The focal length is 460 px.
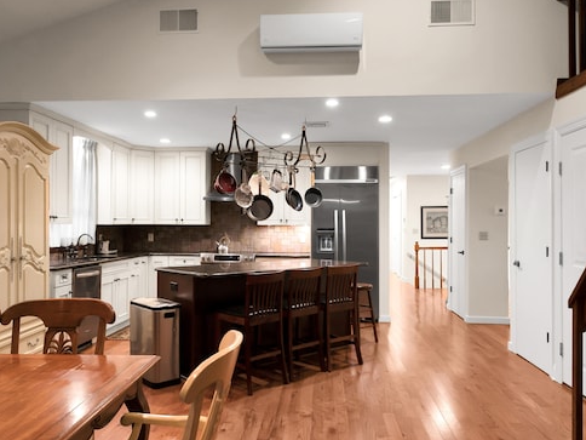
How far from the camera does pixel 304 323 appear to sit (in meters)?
4.65

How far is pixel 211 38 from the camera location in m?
4.35

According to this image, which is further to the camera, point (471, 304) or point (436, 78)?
point (471, 304)

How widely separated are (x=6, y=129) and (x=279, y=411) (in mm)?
2884

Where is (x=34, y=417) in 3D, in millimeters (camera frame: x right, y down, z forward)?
(-721, 550, 1263)

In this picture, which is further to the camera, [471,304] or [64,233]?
[471,304]

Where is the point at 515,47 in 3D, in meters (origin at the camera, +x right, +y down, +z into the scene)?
(1.97, -1.52, 4.19)

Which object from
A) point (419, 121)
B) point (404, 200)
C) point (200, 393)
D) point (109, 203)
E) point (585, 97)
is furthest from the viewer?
point (404, 200)

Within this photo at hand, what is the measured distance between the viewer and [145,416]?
1.64 metres

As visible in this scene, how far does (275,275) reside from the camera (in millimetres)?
3788

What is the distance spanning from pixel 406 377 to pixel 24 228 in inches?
134

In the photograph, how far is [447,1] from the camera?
427 centimetres

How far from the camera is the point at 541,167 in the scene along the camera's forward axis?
434cm

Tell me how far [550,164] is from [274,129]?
9.69 ft

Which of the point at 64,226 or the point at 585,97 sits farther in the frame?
the point at 64,226

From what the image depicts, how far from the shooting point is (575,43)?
13.4 ft

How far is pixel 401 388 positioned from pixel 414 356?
100 centimetres

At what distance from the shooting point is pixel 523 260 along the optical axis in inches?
188

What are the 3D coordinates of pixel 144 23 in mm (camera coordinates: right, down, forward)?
(-1394, -1838, 4387)

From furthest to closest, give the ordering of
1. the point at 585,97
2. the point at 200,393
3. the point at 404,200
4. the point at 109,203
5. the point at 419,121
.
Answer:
the point at 404,200, the point at 109,203, the point at 419,121, the point at 585,97, the point at 200,393

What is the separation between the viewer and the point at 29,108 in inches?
175

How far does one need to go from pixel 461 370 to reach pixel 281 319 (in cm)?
177

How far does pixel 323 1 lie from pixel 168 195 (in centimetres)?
376
